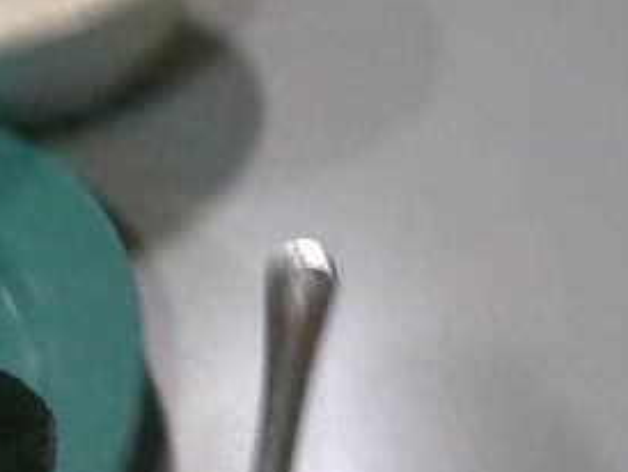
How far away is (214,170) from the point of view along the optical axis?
304 mm

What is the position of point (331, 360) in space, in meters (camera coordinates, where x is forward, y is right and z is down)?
(0.243, 0.004, 0.033)

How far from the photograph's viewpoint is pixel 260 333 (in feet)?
0.825

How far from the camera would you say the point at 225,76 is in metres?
0.340

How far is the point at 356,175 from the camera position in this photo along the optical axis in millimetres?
296

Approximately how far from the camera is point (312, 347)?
0.246 metres

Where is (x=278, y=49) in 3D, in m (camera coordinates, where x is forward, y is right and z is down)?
(0.350, -0.014, -0.067)

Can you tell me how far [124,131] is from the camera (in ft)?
1.055

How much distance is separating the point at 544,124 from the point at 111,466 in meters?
0.185

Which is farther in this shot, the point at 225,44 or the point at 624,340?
the point at 225,44

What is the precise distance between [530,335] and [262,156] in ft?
0.357

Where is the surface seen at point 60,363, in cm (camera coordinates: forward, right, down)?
(21.7, -6.0, 3.0)

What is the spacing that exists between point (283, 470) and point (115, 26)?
0.130 metres

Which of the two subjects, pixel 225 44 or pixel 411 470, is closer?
pixel 411 470

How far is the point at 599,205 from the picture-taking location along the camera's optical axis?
0.279m

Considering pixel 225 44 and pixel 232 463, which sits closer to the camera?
pixel 232 463

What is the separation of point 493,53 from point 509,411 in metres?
0.152

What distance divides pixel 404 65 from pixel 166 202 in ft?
0.333

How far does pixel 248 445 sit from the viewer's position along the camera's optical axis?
226 mm

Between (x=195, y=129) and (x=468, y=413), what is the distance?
0.144 metres

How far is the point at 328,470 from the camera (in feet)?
0.721
